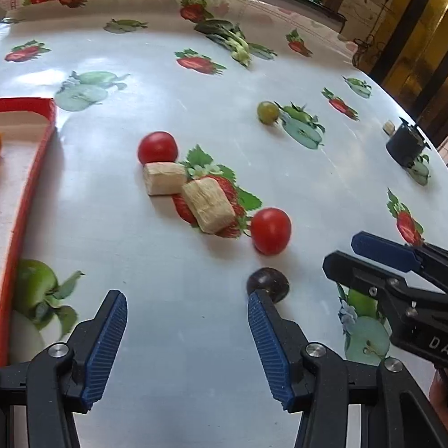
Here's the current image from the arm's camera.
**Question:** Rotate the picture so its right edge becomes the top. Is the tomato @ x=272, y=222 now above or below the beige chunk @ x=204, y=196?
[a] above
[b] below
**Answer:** a

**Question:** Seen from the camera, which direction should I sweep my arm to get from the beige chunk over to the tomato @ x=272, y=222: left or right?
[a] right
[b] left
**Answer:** a

